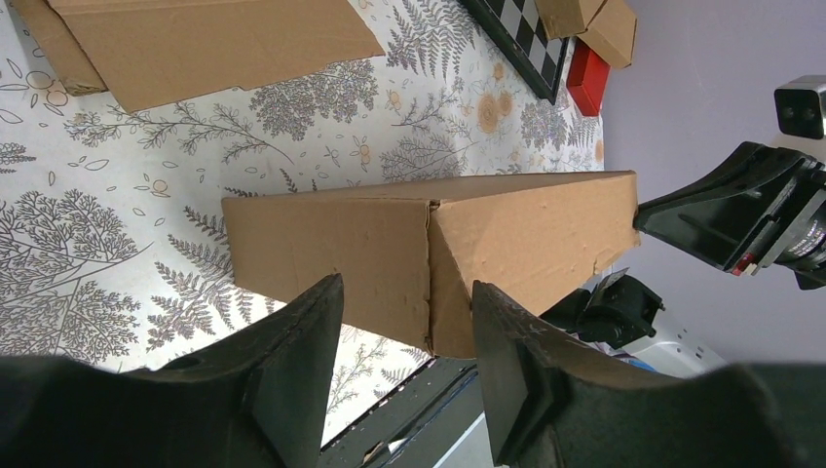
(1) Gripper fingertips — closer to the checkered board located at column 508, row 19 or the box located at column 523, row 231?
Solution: The box.
